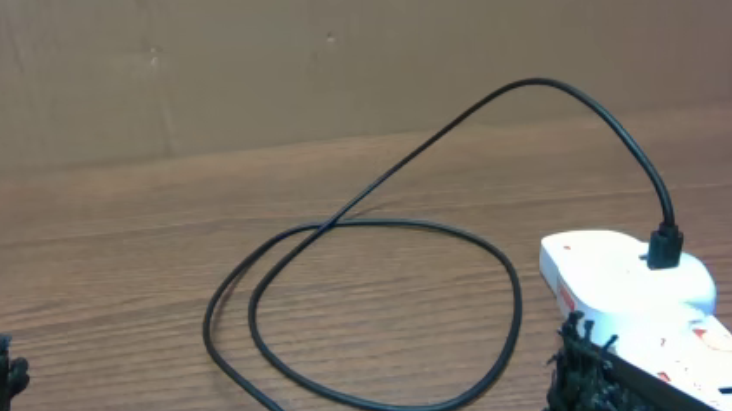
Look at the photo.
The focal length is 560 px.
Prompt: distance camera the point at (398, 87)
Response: 23.9 inches

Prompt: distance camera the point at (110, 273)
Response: 17.0 inches

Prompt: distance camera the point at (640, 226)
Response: 17.4 inches

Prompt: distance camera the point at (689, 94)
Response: 25.0 inches

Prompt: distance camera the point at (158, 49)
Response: 22.2 inches

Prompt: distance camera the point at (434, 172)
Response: 21.1 inches

